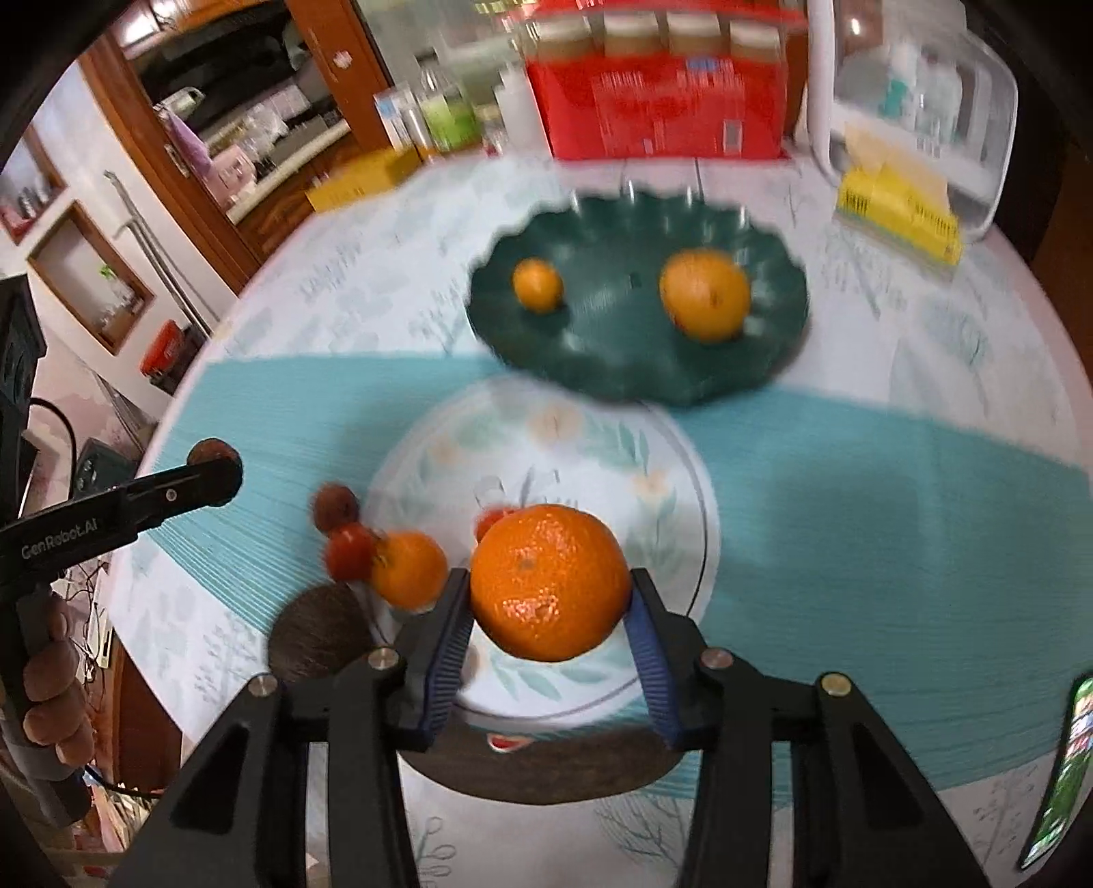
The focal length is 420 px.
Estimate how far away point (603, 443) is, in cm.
22.6
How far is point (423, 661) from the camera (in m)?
0.078
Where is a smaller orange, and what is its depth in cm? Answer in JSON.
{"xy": [411, 565], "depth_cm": 18.4}
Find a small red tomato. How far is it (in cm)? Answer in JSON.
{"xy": [350, 544], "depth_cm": 20.2}
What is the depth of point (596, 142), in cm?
36.3
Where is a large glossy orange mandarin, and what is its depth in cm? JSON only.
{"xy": [548, 568], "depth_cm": 10.2}
